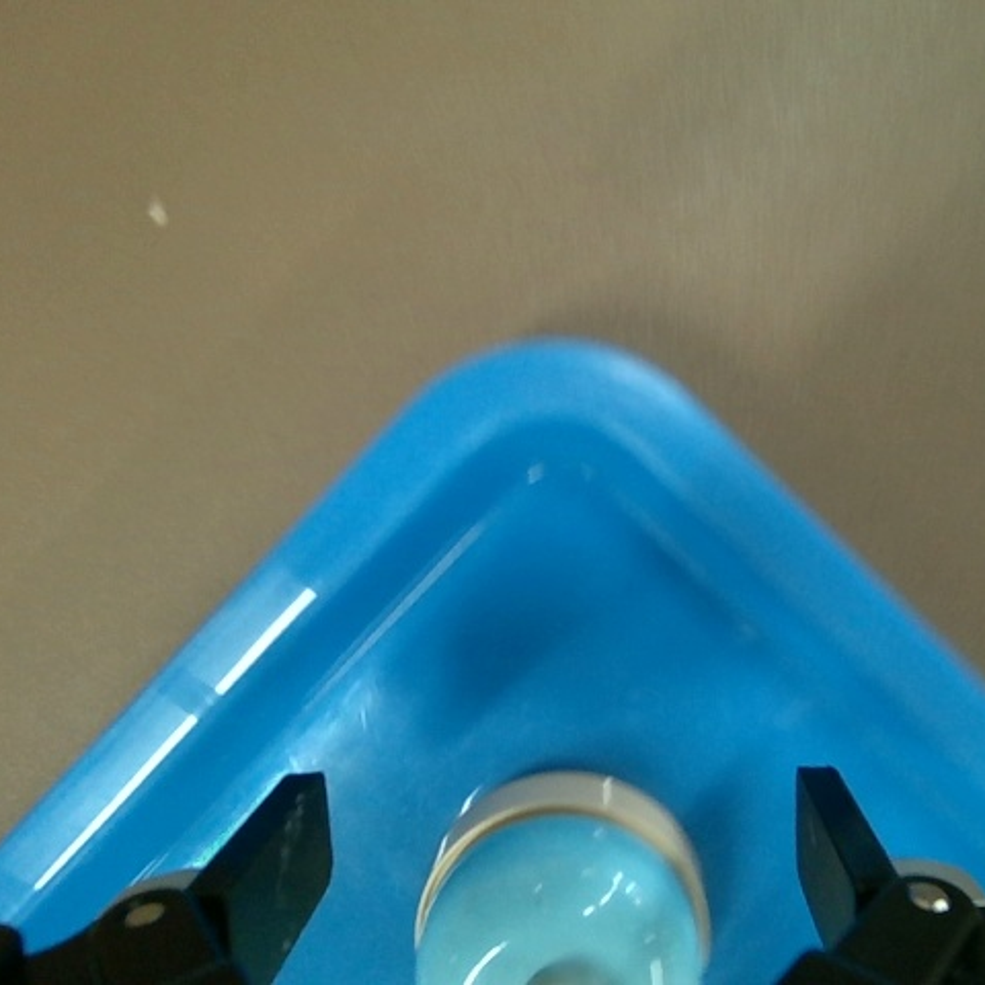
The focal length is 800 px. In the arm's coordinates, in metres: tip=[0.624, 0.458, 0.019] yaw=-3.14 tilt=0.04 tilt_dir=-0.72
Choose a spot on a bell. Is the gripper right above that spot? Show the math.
Bell: at (561, 887)
Where the gripper would land: (568, 750)
Offset right in the picture ≈ 0.001 m
Offset up in the picture ≈ -0.017 m
Picture right, in the arm's axes = (cos(yaw), sin(yaw)) = (cos(-3.14), sin(-3.14)) = (-1.000, -0.002)
Picture up, in the arm's axes = (-sin(yaw), cos(yaw)) = (0.002, -1.000)
Move = offset right × picture right + offset up × picture up = 0.001 × (-1.000, -0.002) + (-0.017) × (0.002, -1.000) = (-0.001, 0.017) m
Target = tip + move = (0.624, 0.458) + (-0.001, 0.017) = (0.623, 0.475) m
Length of the move = √((-0.001)² + 0.017²) = 0.017 m
Lined up (within 0.02 m)? 0.017 < 0.02, so yes
